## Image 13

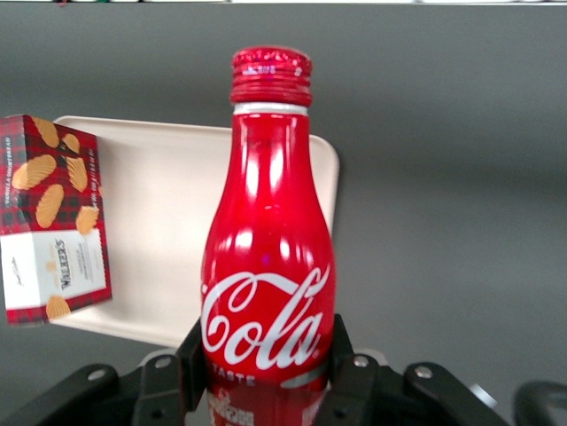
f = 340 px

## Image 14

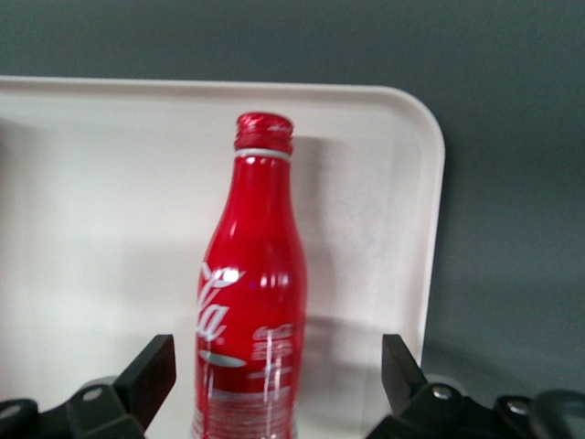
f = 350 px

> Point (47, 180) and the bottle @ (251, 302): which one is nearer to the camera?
The bottle @ (251, 302) is nearer the lens.
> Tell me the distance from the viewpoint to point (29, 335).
Somewhere near 23.1 centimeters.
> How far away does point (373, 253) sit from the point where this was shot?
Approximately 19.0 centimeters.
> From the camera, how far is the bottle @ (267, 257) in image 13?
Depth: 10.8 centimeters.
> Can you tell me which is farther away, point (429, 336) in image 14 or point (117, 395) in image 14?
It's point (429, 336) in image 14.
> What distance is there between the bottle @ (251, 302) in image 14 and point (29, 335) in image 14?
About 18.3 centimeters apart.
